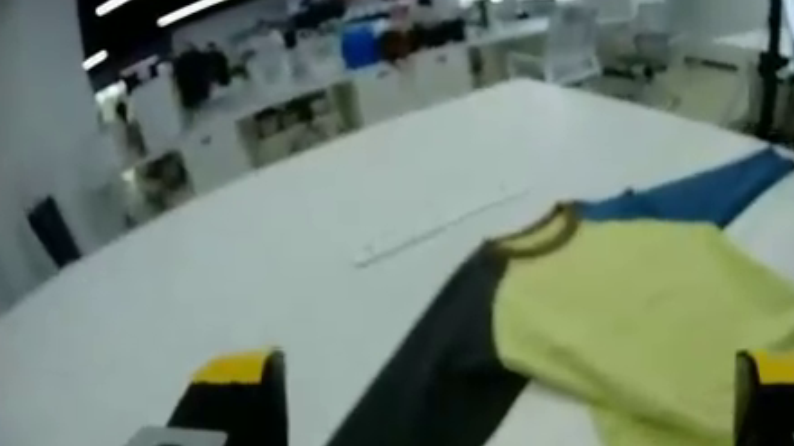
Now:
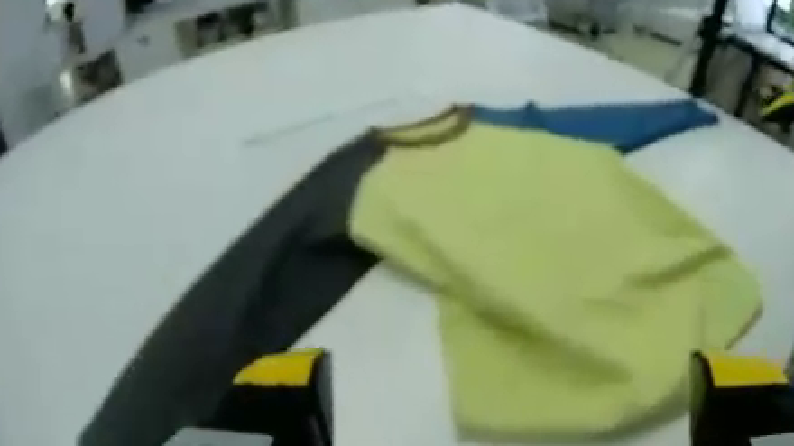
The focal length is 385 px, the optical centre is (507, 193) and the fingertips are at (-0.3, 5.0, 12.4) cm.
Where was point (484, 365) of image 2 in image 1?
out of view
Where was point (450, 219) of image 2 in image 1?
[587, 329]
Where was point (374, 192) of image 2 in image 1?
[509, 311]
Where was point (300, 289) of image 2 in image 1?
[461, 421]
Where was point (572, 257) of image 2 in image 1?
[700, 347]
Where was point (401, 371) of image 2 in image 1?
out of view
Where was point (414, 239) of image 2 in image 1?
[559, 354]
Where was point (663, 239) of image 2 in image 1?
[772, 312]
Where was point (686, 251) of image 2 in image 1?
out of view
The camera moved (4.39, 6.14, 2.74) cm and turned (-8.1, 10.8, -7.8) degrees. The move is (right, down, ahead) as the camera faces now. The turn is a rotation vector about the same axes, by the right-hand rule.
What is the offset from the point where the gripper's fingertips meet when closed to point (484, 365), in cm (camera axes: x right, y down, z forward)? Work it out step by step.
Match in image 1: out of view, so can't triangulate
Depth by eye ≈ 22.8 cm
Right of the camera ≈ -1.4 cm
Down from the camera ≈ 11.0 cm
From the fingertips = (right, down, depth) - fingertips = (-1.4, 11.0, 22.8) - (-0.3, 5.0, 12.4) = (-1.1, 6.0, 10.4) cm
Between the fingers? no
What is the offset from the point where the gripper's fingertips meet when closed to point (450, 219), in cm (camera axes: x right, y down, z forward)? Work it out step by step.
Match in image 1: (587, 329)
Lens distortion: too large to triangulate
Depth by eye ≈ 33.4 cm
Right of the camera = (x - centre x) · depth / focal length = (450 - 507) · 33.4 / 385 = -4.9 cm
Down from the camera = (y - centre y) · depth / focal length = (219 - 193) · 33.4 / 385 = 2.3 cm
From the fingertips = (right, down, depth) - fingertips = (-4.9, 2.3, 33.4) - (-0.3, 5.0, 12.4) = (-4.6, -2.7, 21.0) cm
Between the fingers? no
